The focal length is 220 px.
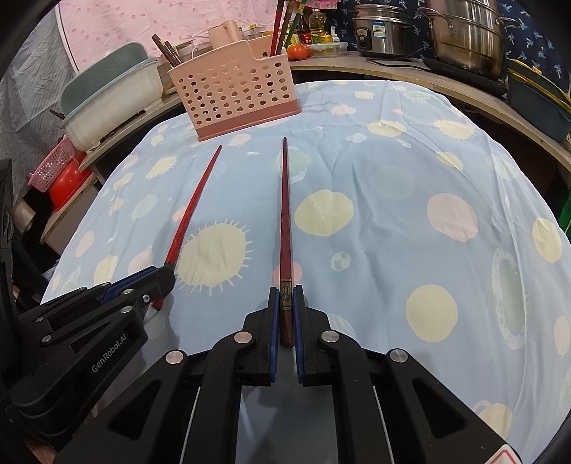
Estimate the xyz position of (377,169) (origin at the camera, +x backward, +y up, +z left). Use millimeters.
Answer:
(-188, 66, -84)

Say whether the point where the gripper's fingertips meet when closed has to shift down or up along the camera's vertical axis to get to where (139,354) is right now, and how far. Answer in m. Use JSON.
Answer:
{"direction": "down", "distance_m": 0.047}

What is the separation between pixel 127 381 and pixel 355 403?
0.159 metres

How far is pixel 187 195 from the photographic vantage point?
0.232m

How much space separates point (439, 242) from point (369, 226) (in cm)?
5.4

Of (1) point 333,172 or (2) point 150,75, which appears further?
(2) point 150,75

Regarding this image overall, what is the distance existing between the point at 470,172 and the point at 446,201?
0.063m

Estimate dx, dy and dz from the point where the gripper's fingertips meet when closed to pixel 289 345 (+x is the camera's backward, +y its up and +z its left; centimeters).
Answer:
(1.9, -2.1, 0.0)

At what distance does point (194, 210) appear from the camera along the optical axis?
20.8 centimetres

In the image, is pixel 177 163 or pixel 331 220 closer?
pixel 331 220

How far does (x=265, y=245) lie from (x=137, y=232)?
0.548 ft

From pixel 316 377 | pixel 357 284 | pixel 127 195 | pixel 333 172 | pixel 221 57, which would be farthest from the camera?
pixel 127 195

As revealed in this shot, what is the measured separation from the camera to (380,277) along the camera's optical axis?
126 mm

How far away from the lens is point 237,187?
0.707 ft

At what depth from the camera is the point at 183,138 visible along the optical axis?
1.231 ft

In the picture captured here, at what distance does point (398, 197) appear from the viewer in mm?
163

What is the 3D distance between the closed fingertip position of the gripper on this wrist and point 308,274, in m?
0.022

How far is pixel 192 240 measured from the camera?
18.1cm

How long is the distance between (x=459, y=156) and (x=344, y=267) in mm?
192

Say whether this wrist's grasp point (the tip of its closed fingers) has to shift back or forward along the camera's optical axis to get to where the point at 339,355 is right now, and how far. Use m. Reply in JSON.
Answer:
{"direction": "back", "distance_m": 0.064}

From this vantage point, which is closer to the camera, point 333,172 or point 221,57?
point 333,172

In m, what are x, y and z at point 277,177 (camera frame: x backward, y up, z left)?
(-0.212, 0.062, 0.010)

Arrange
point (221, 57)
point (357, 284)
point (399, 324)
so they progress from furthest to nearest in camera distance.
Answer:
point (221, 57) → point (357, 284) → point (399, 324)

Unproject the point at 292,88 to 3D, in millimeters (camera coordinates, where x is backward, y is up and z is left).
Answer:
(-293, 241, -8)

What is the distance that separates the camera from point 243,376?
6.2cm

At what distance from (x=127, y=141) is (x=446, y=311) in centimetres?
82.4

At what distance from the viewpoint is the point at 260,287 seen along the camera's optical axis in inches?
5.51
